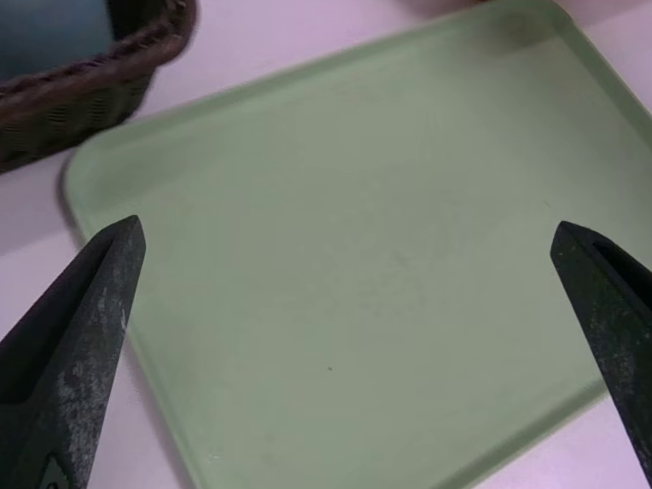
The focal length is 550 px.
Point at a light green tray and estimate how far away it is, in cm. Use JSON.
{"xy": [407, 241], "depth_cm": 33.6}
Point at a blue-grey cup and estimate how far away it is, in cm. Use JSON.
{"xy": [24, 14], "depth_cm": 23.2}
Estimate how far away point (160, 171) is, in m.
0.331
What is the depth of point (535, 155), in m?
0.375
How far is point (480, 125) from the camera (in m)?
0.378
